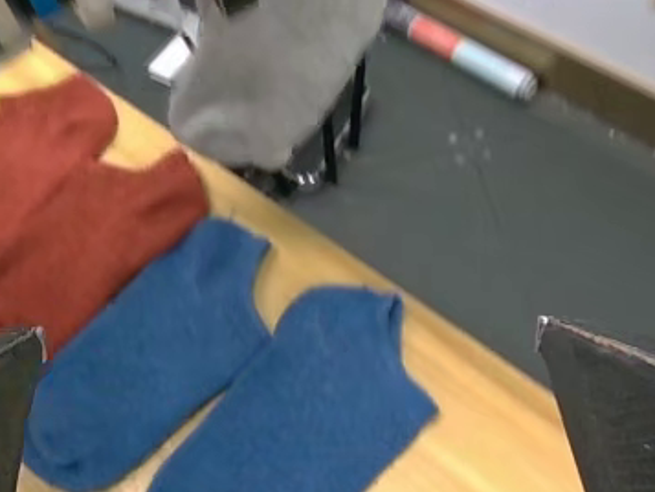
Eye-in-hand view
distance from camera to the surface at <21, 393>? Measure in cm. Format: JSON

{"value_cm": 9.2}

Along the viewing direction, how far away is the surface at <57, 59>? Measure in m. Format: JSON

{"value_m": 0.539}

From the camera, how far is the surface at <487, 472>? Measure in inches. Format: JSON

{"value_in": 14.0}

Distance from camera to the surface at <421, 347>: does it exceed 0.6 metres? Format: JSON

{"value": false}

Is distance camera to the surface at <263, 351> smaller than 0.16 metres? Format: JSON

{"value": false}

